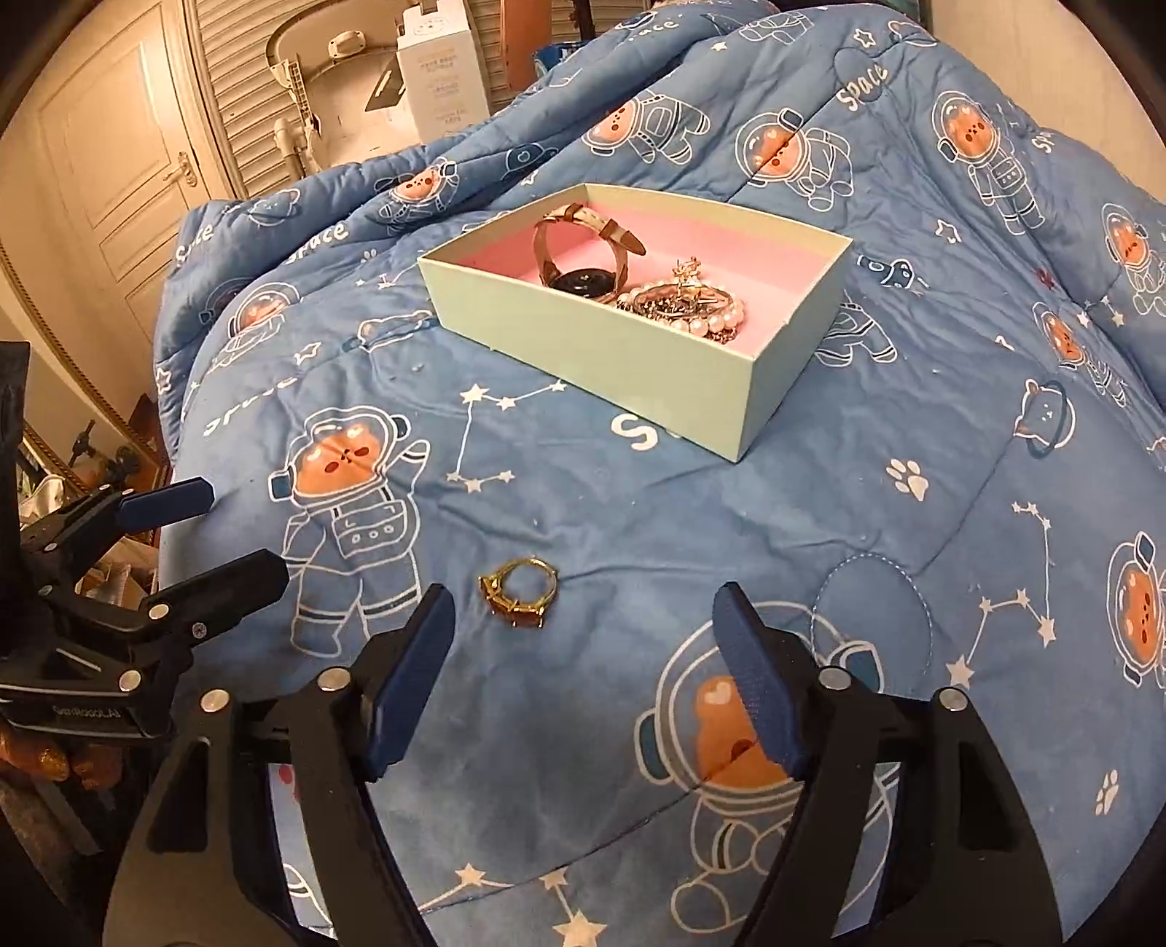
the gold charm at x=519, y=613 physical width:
2.4 centimetres
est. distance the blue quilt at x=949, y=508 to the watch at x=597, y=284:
22.1 centimetres
